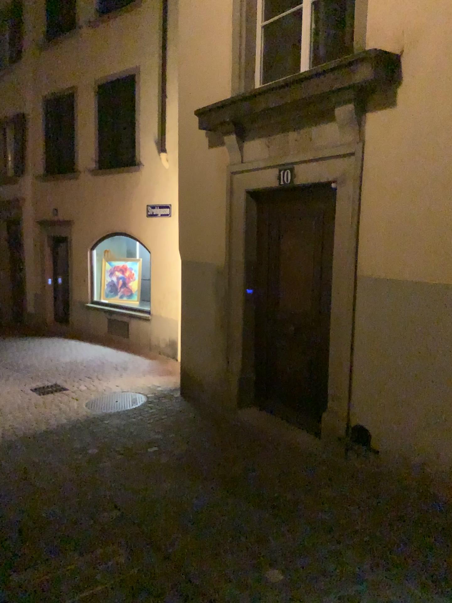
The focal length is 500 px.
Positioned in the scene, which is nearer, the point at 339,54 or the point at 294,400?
the point at 339,54

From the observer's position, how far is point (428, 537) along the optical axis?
9.69 feet

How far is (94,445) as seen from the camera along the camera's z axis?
14.8ft

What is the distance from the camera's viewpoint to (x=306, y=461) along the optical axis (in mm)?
4086

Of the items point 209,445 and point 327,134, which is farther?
point 209,445

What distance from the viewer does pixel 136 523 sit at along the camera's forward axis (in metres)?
3.16

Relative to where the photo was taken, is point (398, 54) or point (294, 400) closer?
point (398, 54)

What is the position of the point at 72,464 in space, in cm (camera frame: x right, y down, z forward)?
(-124, 137, 409)

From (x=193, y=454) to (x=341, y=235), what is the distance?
7.29 feet

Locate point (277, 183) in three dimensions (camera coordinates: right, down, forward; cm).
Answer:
(49, -104, 472)

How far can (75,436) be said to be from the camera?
185 inches

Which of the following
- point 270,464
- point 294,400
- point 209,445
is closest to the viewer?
point 270,464

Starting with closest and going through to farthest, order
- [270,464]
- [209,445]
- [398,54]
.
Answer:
[398,54]
[270,464]
[209,445]

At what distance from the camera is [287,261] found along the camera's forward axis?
4.85 m

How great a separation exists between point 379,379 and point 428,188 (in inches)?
57.2

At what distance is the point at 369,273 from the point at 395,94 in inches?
51.2

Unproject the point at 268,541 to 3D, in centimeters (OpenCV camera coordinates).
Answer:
(25, 143, 293)

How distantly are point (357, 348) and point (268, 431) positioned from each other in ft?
4.38

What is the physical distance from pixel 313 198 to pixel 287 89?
3.10ft

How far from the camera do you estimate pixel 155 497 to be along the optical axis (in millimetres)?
3510

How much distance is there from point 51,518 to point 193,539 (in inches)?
38.4

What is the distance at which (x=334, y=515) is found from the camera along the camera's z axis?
10.6ft

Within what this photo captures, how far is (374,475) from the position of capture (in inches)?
149
